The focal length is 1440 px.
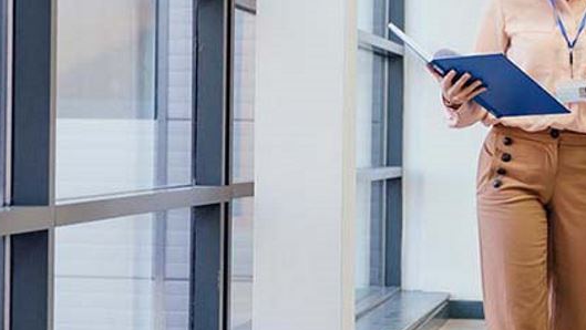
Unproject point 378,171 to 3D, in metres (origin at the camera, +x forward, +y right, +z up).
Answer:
(7.24, 0.43, -0.03)

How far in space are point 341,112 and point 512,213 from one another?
0.85m

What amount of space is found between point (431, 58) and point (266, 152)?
37.6 inches

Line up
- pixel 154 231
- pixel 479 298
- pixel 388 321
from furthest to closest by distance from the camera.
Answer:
pixel 479 298 → pixel 388 321 → pixel 154 231

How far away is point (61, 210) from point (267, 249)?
41.8 inches

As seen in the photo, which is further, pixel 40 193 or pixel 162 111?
pixel 162 111

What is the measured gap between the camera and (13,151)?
2.87m

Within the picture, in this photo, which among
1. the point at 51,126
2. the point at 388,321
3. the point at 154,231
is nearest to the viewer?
the point at 51,126

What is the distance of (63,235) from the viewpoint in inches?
127

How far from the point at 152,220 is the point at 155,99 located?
328mm

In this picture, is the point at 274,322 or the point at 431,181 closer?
the point at 274,322

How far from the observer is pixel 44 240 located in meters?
2.90

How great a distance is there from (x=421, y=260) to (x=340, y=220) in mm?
4108

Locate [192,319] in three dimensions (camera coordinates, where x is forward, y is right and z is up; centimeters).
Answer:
(416, -29, -44)

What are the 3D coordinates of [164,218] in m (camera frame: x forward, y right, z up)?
(3.95, -0.35, -0.15)

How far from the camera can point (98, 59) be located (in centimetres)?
345

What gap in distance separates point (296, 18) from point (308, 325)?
0.83 metres

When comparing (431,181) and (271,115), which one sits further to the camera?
(431,181)

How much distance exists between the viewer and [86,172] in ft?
11.1

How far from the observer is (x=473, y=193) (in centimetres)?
784

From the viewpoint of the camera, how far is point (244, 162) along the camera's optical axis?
15.3ft

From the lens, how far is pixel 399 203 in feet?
26.1

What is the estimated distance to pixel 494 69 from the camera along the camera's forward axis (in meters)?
3.00
